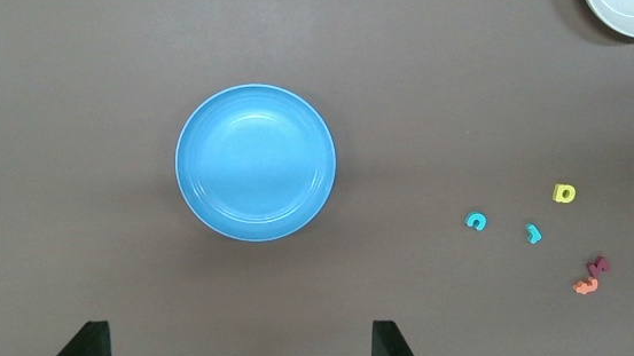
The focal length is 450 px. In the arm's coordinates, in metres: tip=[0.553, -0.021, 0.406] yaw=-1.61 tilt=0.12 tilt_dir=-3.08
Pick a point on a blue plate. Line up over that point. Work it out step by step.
Blue plate: at (256, 155)
Going straight down, the gripper lands at: (258, 147)
Offset right in the image ≈ -0.004 m
Offset up in the image ≈ -0.010 m
Image right, in the arm's axes = (cos(yaw), sin(yaw)) = (cos(-1.61), sin(-1.61)) = (-0.039, -0.999)
Image up, in the arm's axes = (-sin(yaw), cos(yaw)) = (0.999, -0.039)
Move = offset right · image right + offset up · image up = -0.004 · (-0.039, -0.999) + (-0.010) · (0.999, -0.039) = (-0.010, 0.004) m
Target = tip + move = (0.553, -0.021) + (-0.010, 0.004) = (0.543, -0.017) m
Distance to move = √((-0.010)² + 0.004²) = 0.011 m
Lined up already (within 0.02 m)? 0.011 < 0.02, so yes
